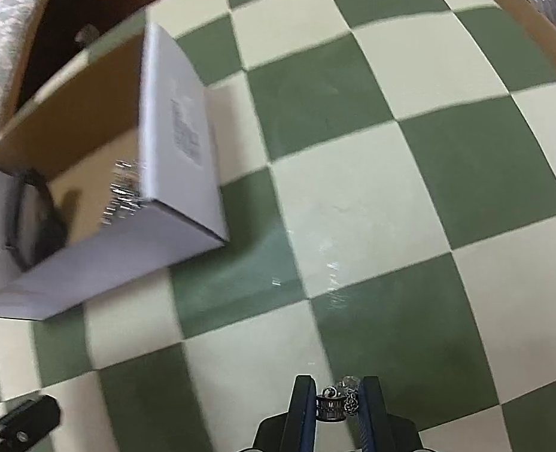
1. please estimate depth for the point at (446, 4)
Report lengths in cm.
I'd estimate 21.4 cm.
2. How far from the camera would you say the point at (24, 246) is in cm?
Looks like 22.3 cm.
3. Estimate how far from the lens the point at (151, 316) is. Report lengths in cm.
That's 20.9 cm.
